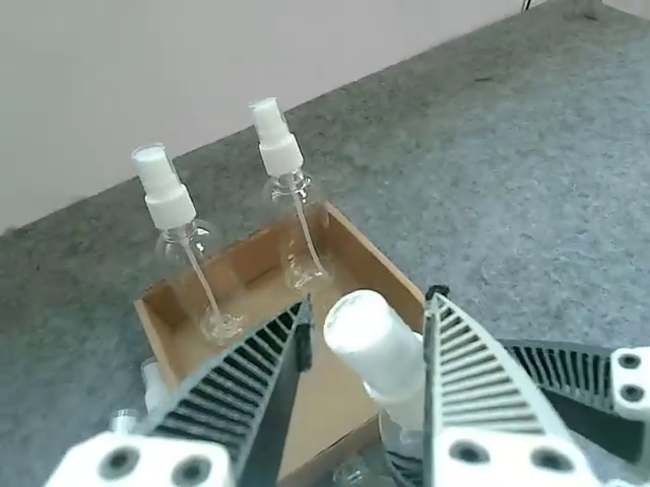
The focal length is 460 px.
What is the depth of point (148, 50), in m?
0.401
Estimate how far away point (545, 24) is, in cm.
58.1
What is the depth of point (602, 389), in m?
0.131
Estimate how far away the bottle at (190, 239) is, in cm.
25.6
